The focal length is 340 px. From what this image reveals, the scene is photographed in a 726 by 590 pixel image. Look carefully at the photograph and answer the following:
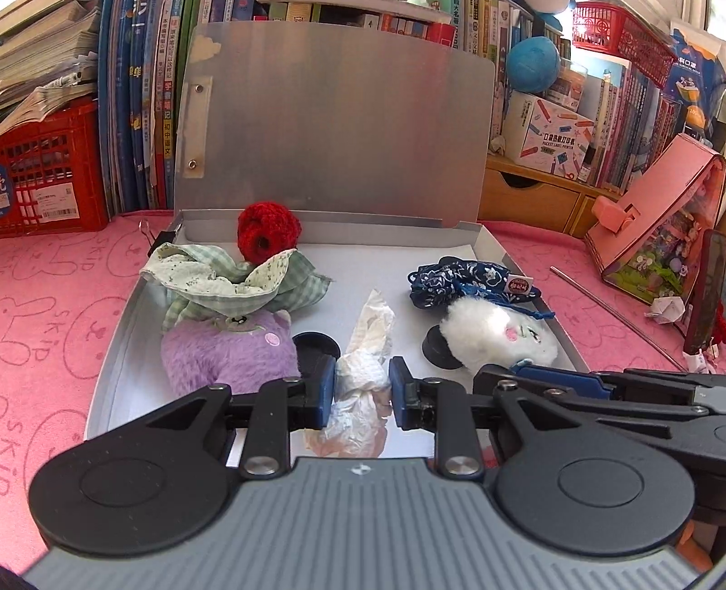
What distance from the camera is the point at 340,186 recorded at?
0.323 metres

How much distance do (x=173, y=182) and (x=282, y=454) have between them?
340mm

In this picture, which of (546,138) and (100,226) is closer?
(100,226)

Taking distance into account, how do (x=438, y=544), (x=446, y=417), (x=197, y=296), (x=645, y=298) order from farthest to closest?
(x=645, y=298)
(x=197, y=296)
(x=446, y=417)
(x=438, y=544)

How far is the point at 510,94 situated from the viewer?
14.87 inches

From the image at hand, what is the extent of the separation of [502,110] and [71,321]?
0.533 metres

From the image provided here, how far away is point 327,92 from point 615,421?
0.327m

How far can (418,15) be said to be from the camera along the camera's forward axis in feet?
0.883

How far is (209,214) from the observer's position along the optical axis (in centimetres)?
27.7

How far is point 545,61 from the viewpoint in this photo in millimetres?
300

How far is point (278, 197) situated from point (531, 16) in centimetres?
41.4

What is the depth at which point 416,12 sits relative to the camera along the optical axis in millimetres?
268

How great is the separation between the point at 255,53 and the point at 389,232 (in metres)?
0.221

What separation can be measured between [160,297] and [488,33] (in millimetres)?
461

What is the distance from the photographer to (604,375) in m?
0.137

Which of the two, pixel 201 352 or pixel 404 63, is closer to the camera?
pixel 201 352

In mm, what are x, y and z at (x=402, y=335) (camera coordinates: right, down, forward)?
(29, 36, 241)

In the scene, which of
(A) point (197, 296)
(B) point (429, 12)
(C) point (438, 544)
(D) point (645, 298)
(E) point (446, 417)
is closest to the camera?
(C) point (438, 544)

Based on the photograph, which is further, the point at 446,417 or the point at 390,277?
the point at 390,277

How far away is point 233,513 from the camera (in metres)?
0.046

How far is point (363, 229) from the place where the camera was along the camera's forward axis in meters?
0.317

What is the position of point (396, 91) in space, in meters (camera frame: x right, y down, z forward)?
(0.034, -0.191, 0.296)

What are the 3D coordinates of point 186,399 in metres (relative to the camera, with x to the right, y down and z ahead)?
(-0.051, 0.033, 0.085)
